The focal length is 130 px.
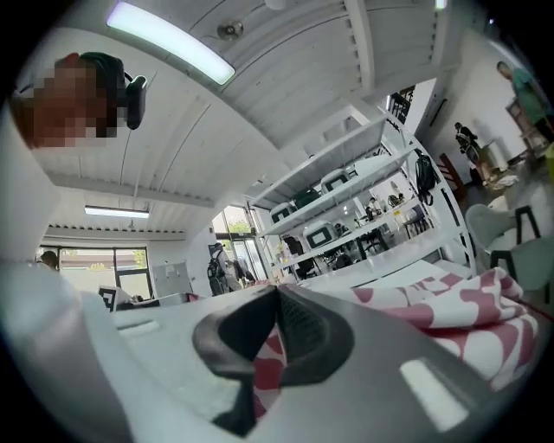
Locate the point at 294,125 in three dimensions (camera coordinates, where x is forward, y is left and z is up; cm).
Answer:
(191.8, -31.7, 163.2)

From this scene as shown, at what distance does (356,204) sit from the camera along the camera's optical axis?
6.65 metres

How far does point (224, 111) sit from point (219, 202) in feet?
6.94

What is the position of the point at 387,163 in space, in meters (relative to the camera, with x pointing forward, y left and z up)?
(0.902, -0.992, 0.517)

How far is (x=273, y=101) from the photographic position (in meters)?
1.44

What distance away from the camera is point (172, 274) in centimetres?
287.9

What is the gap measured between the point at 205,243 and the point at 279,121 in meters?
4.44

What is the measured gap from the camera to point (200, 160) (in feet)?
6.21

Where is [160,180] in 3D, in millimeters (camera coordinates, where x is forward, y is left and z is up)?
(1816, 2045, 720)

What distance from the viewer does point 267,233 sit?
1.57 metres

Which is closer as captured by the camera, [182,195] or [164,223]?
[182,195]

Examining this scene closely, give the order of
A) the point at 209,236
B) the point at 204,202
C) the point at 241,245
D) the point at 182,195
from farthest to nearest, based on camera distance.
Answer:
the point at 241,245 → the point at 209,236 → the point at 204,202 → the point at 182,195

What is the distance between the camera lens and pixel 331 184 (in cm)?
131.4

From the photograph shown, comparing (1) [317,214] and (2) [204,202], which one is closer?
(1) [317,214]

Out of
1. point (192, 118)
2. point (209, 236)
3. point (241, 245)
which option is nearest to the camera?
point (192, 118)

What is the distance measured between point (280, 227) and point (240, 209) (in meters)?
6.07

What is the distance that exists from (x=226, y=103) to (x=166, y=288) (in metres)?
4.13

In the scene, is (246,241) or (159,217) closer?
(159,217)

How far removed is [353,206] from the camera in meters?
6.86

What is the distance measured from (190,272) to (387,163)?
16.222 ft

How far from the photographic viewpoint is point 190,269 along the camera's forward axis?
11.565 feet

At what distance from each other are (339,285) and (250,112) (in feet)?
7.67

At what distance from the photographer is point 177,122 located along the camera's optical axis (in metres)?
1.18
